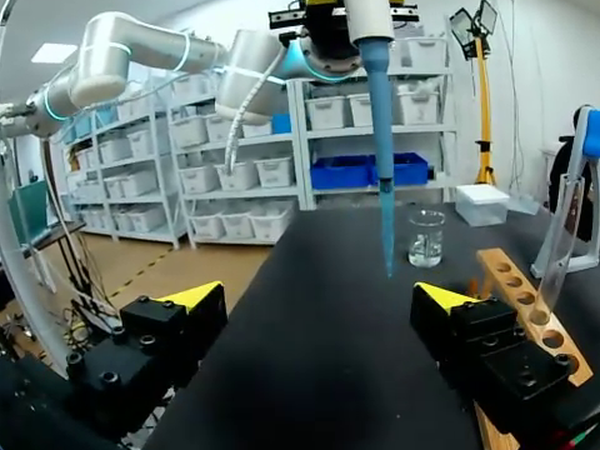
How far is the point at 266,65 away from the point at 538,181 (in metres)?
2.92

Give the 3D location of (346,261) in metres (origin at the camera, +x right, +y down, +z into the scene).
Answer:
(0.084, 0.068, 0.474)

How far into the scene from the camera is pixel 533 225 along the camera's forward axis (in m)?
0.43

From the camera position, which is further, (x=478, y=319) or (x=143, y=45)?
(x=143, y=45)

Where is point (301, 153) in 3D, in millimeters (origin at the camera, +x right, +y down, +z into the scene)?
(11, -521, 1872)

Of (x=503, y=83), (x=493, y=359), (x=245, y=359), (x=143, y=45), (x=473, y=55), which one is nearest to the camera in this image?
(x=493, y=359)

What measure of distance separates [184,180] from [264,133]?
2.834ft

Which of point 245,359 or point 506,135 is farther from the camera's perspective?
point 506,135

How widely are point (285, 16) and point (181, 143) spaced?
84.52 inches

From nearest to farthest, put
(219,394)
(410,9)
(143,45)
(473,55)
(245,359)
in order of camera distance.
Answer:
(410,9)
(219,394)
(245,359)
(143,45)
(473,55)

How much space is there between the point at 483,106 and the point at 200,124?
2.18m

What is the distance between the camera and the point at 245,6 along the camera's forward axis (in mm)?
1956

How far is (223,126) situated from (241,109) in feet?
6.04

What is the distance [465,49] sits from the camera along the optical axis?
1.46 m

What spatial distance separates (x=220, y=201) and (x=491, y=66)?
2.93m

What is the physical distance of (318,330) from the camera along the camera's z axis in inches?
12.57

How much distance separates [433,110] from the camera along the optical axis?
1.55 meters

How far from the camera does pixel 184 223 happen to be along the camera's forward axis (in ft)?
8.57

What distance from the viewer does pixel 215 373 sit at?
0.26 metres

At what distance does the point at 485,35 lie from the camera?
3.660ft

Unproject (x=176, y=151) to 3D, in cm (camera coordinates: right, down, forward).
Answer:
(-110.0, -61.3, 209.2)

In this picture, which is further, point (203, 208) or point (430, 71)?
point (203, 208)

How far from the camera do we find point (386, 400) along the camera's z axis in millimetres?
204
